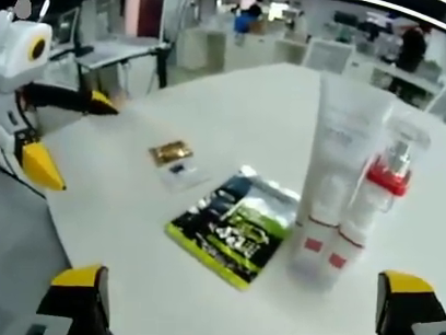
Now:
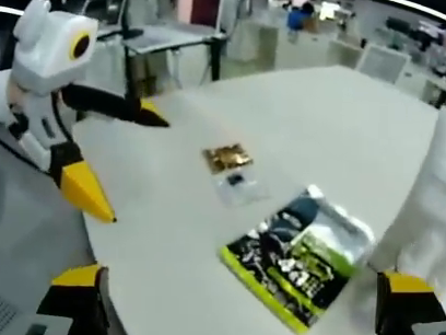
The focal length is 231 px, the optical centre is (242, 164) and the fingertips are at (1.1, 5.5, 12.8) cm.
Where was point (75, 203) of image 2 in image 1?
[34, 177]
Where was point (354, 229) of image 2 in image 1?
[286, 198]
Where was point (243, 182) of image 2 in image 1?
[184, 170]
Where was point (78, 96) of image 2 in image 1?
[37, 94]
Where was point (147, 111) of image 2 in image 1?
[97, 100]
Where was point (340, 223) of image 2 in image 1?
[273, 195]
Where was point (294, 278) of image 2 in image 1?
[232, 242]
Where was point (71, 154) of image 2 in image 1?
[30, 137]
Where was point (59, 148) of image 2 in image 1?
[21, 133]
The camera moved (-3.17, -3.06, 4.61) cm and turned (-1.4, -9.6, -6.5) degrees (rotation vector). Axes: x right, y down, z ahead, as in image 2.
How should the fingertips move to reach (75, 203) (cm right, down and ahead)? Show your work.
Match in image 1: (34, 177)
Lens distortion: too large to triangulate
Depth by eye ≈ 13.6 cm
Right of the camera ≈ -12.3 cm
Down from the camera ≈ 2.9 cm
Offset = (right, down, depth) - fingertips = (-12.3, 2.9, 13.6) - (1.1, 5.5, 12.8) = (-13.4, -2.6, 0.8) cm
Would the fingertips close on that exact spot? no
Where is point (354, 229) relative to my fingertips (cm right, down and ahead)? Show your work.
Match in image 1: (286, 198)
Lens distortion: too large to triangulate
Depth by eye ≈ 25.3 cm
Right of the camera ≈ 13.8 cm
Down from the camera ≈ 8.1 cm
Offset = (right, down, depth) - fingertips = (13.8, 8.1, 25.3) - (1.1, 5.5, 12.8) = (12.7, 2.6, 12.5) cm
Would the fingertips close on that exact spot? no
